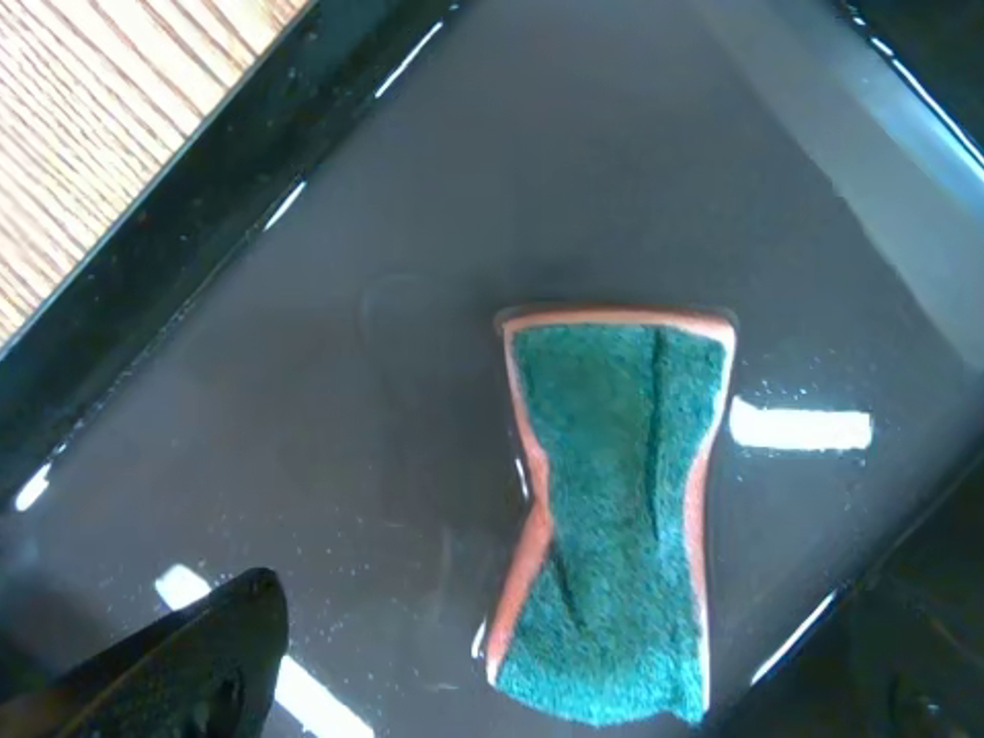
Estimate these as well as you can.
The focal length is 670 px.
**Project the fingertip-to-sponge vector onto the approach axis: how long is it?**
0.056 m more.

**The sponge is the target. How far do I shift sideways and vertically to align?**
I'd say 0.011 m right and 0.010 m up.

